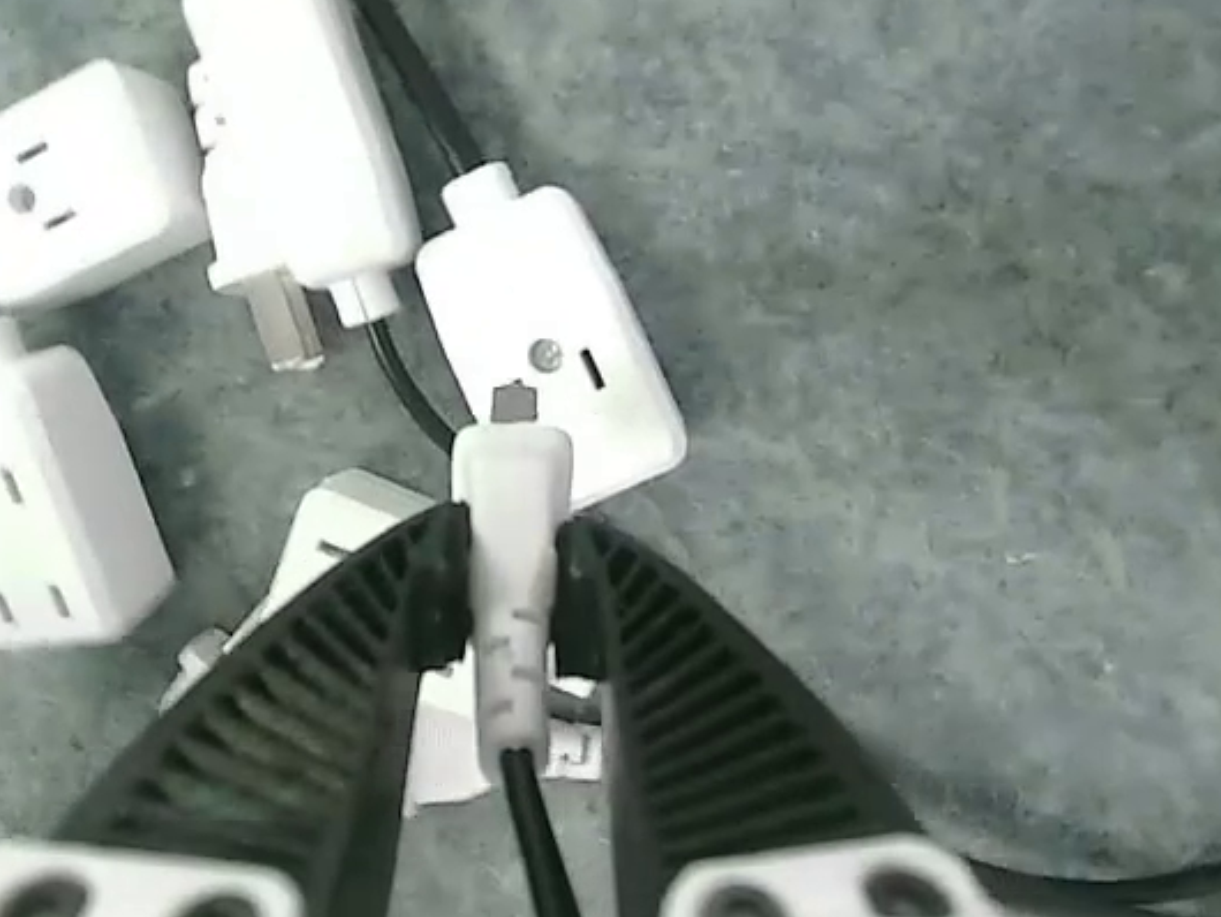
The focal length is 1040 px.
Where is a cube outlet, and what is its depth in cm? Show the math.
Location: (61, 180)
Edges: (41, 91), (121, 280)
Size in the image = √((121 - 41)² + (280 - 91)²) = 205 px
Physical size ≈ 3.5 cm
Depth = focal length · physical size / size in the image = 1040 · 3.5 / 205 = 17.8 cm
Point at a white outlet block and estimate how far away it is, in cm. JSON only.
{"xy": [577, 319], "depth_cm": 17.1}
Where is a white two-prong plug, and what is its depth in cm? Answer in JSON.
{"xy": [512, 482], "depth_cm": 13.4}
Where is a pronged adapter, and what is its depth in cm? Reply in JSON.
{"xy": [293, 111], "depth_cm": 16.9}
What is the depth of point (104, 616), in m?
0.186
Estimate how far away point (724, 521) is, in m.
0.185
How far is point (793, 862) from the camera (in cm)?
7.9
